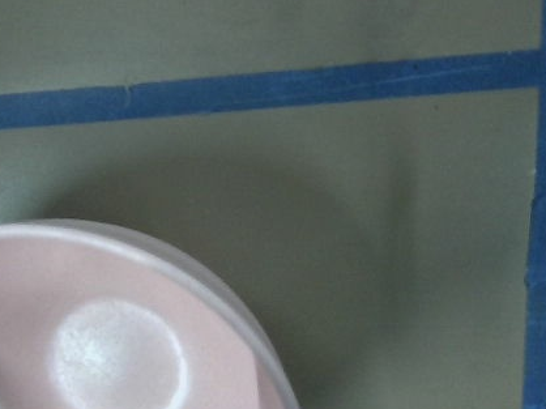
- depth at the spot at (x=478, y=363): 18 cm
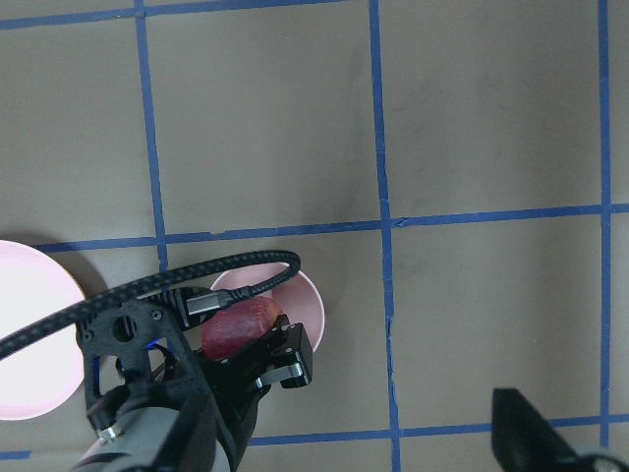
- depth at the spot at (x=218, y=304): 31 cm
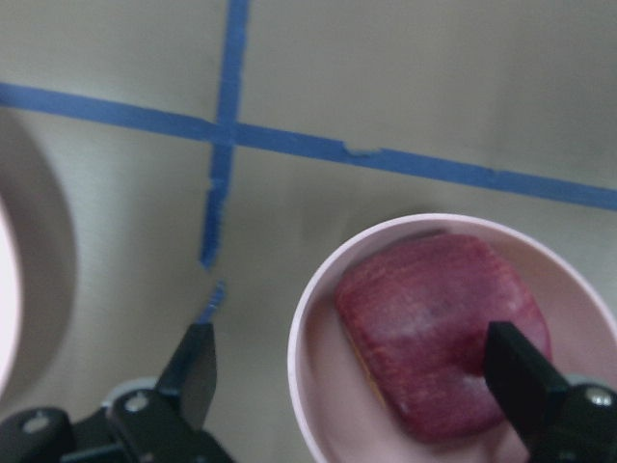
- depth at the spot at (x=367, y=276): 18 cm
